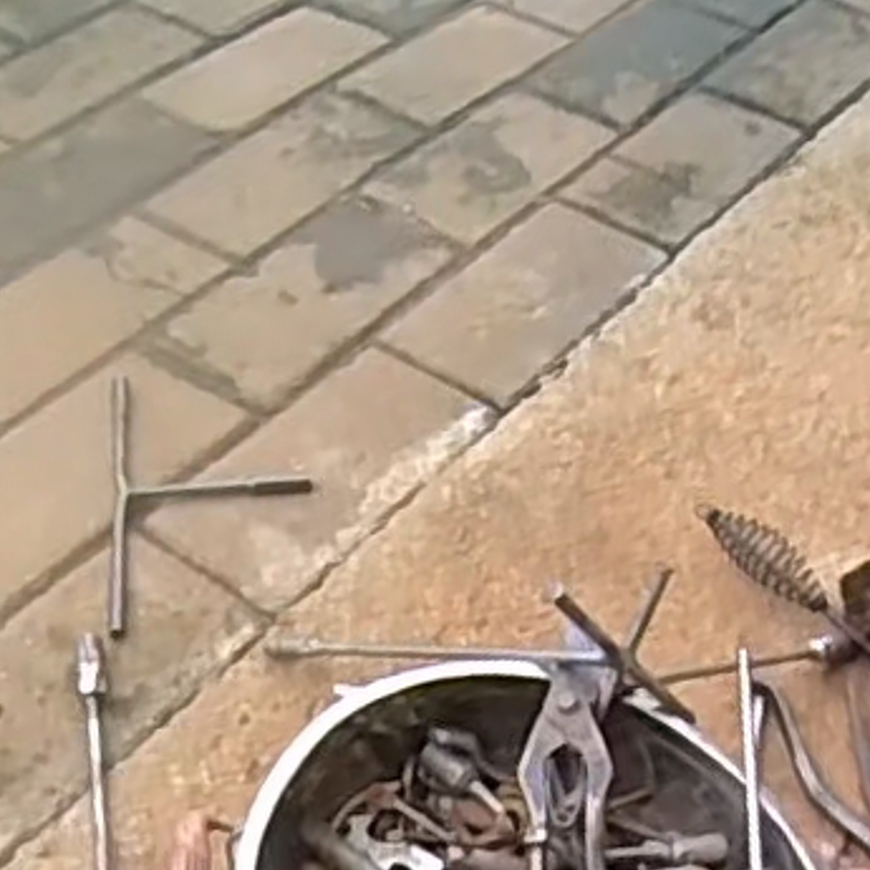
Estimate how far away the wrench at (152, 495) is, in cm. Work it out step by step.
Edges: (119, 376), (119, 639)
Actual size across the view ≈ 20.4 cm
Apparent size = 639 − 376 = 263 px
Focal length ≈ 1400 px
Depth = focal length × actual size / apparent size = 1400 × 20.4 / 263 = 108.6 cm
